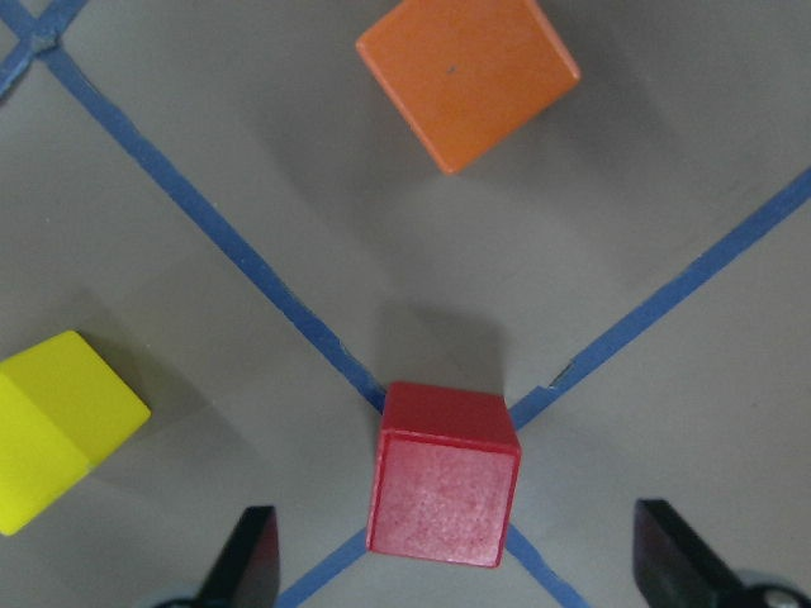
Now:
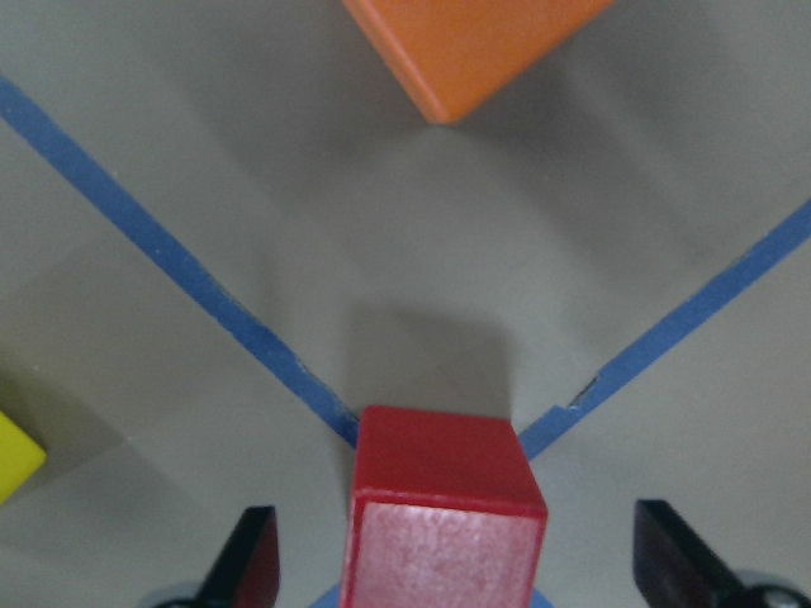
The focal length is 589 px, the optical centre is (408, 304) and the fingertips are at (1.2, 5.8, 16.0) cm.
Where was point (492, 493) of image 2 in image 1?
[480, 436]
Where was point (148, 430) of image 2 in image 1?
[228, 396]
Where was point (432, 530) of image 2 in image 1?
[437, 461]
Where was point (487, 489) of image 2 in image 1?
[477, 433]
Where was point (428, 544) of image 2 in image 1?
[434, 472]
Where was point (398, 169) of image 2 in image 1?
[419, 204]
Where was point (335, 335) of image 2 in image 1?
[369, 326]
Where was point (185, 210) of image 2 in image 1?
[264, 232]
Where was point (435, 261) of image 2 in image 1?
[445, 272]
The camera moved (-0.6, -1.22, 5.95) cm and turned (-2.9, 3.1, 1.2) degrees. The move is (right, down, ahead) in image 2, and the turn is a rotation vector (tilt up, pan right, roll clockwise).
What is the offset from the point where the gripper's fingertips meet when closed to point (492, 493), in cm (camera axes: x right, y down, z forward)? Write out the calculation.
Match in image 1: (480, 436)
Lens distortion: small
Without the rotation = (480, 436) rotated by (2.9, -3.1, -1.2) degrees = (450, 403)
Disparity in y = 403 − 493 = -90 px
Pixels from centre = 403 − 304 = 99 px
Depth = (focal length × move down − pixels from centre × move ahead) ÷ disparity = (589 × (-1.22) − 99 × 5.95) ÷ (-90) = (-718.58 − 589.05) ÷ (-90) = -1307.63 ÷ (-90) = 14.5 cm
Right of the camera = (x − centre x) × depth ÷ focal length = (492 − 408) × 14.5 ÷ 589 = 2.1 cm
Down from the camera = (y − centre y) × depth ÷ focal length = (493 − 304) × 14.5 ÷ 589 = 4.7 cm
From the fingertips = (right, down, depth) − fingertips = (2.1, 4.7, 14.5) − (1.2, 5.8, 16.0) = (0.9, -1.1, -1.5) cm
Would the fingertips close on that exact spot? maybe
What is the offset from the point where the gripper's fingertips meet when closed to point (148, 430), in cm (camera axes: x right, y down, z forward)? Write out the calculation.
Match in image 1: (228, 396)
Lens distortion: small
Without the rotation = (228, 396) rotated by (2.9, -3.1, -1.2) degrees = (196, 371)
Disparity in y = 371 − 430 = -59 px
Pixels from centre = 371 − 304 = 67 px
Depth = (focal length × move down − pixels from centre × move ahead) ÷ disparity = (589 × (-1.22) − 67 × 5.95) ÷ (-59) = (-718.58 − 398.65) ÷ (-59) = -1117.23 ÷ (-59) = 18.9 cm
Right of the camera = (x − centre x) × depth ÷ focal length = (148 − 408) × 18.9 ÷ 589 = -8.3 cm
Down from the camera = (y − centre y) × depth ÷ focal length = (430 − 304) × 18.9 ÷ 589 = 4.0 cm
From the fingertips = (right, down, depth) − fingertips = (-8.3, 4.0, 18.9) − (1.2, 5.8, 16.0) = (-9.5, -1.8, 2.9) cm
Would the fingertips close on that exact spot? no
